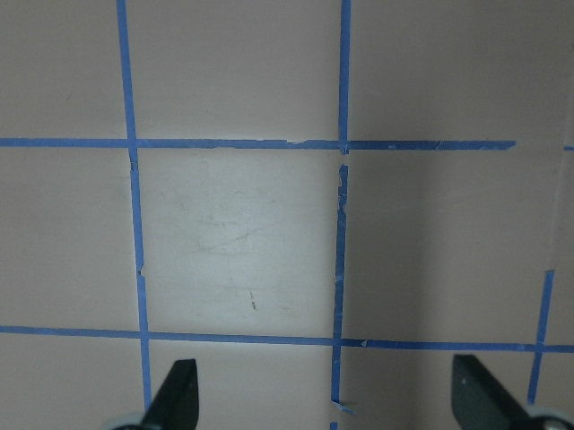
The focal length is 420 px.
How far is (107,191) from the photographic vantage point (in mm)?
488

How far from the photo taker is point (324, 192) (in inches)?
18.65

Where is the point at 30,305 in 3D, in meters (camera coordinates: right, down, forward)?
(-0.327, 0.112, 0.524)

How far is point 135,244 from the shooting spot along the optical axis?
0.500 meters

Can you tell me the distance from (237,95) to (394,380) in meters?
0.390

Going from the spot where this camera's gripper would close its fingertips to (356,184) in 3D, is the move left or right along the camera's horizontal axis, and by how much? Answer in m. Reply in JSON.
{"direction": "right", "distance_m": 0.063}

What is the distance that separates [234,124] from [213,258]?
6.29 inches

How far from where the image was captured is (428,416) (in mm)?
524

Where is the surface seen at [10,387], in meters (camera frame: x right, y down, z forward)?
(-0.372, 0.228, 0.550)

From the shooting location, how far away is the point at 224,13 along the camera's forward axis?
0.441 meters

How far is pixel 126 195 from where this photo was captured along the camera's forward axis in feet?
1.600

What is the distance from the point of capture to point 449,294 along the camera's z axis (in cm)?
49.0

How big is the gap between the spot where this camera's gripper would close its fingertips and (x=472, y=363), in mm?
54

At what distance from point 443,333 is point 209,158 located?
34.7cm

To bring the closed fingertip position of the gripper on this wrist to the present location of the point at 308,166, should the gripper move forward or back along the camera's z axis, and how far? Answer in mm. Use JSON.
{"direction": "forward", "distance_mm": 309}

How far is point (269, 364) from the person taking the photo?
1.711 ft

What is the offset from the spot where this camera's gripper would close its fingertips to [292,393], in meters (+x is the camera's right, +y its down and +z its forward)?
(-0.008, 0.168, 0.368)

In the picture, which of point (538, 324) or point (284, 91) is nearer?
point (284, 91)

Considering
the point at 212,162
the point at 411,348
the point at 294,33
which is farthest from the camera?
the point at 411,348

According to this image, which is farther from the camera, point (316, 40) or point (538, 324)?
point (538, 324)

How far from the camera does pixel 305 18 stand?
43.7 cm

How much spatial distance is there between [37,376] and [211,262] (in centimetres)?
28.8

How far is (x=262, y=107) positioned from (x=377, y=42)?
0.139 meters

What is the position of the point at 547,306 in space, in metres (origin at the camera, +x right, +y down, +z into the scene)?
(0.302, 0.106, 0.486)

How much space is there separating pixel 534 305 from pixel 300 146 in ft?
1.085

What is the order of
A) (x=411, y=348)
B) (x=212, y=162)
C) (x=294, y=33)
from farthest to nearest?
1. (x=411, y=348)
2. (x=212, y=162)
3. (x=294, y=33)
